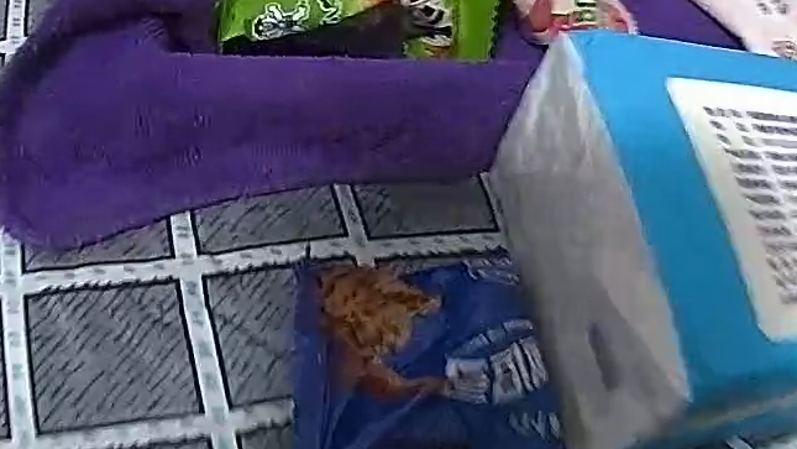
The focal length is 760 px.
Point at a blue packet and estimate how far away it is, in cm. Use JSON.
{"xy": [419, 370], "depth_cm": 15.8}
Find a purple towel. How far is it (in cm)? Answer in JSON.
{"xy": [135, 85], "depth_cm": 14.9}
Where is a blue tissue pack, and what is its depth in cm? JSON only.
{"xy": [777, 234], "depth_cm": 14.8}
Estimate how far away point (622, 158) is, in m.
0.147
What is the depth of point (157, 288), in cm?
16.8
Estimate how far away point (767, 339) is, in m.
0.137
